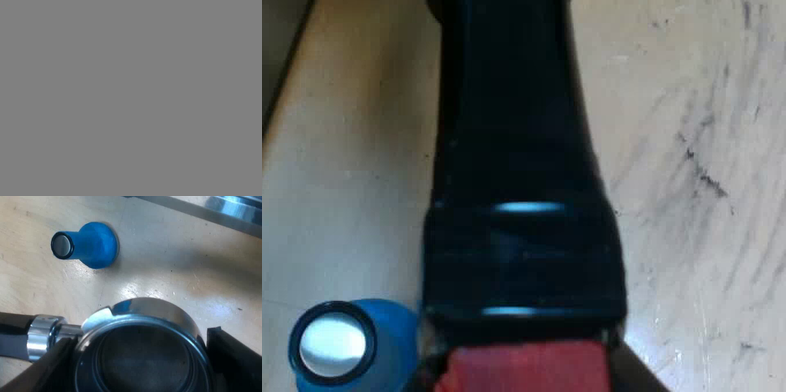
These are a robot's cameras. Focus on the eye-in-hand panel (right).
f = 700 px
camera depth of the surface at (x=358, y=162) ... 284 mm.
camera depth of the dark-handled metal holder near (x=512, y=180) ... 99 mm.
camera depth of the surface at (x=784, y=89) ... 303 mm.
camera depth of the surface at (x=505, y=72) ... 113 mm.
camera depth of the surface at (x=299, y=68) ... 298 mm.
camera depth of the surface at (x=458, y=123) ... 106 mm.
